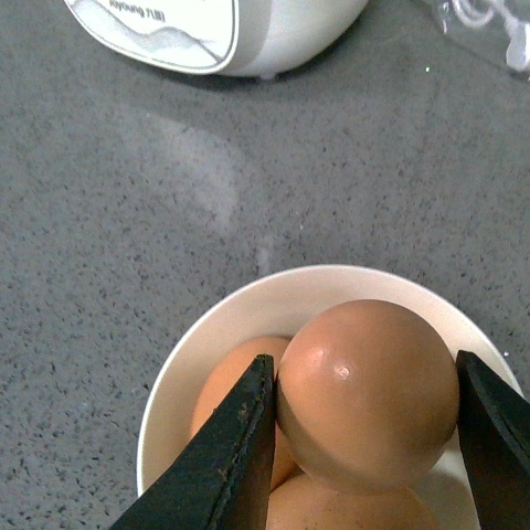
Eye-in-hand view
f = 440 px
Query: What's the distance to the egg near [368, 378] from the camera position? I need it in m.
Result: 0.085 m.
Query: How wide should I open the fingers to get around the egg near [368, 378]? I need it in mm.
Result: 37 mm.
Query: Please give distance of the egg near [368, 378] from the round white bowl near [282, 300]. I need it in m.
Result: 0.083 m.
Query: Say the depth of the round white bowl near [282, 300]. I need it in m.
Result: 0.164 m.
